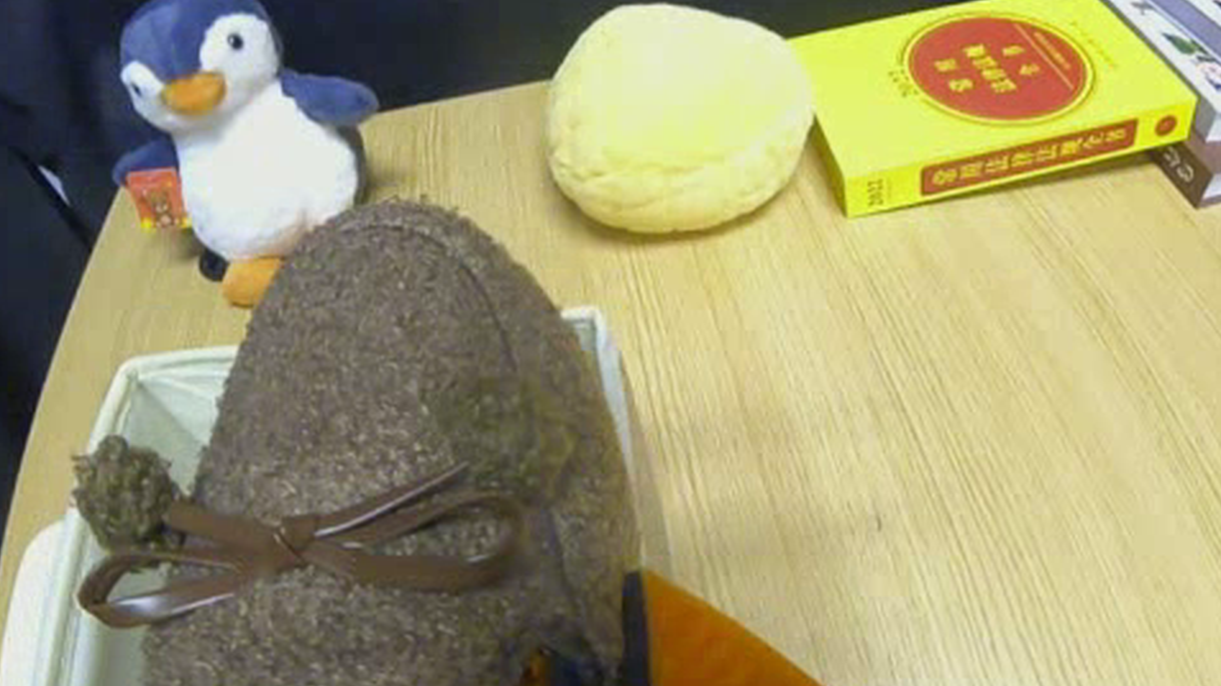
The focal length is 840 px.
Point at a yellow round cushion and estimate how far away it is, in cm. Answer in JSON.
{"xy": [679, 116], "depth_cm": 45.5}
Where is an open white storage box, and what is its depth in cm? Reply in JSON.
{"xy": [70, 618], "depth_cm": 19.8}
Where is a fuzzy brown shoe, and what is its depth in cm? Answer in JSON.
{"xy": [390, 464], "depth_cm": 12.4}
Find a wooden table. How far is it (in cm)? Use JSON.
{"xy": [1119, 438], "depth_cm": 37.5}
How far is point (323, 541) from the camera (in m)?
0.112
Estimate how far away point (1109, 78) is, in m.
0.497
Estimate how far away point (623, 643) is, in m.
0.117
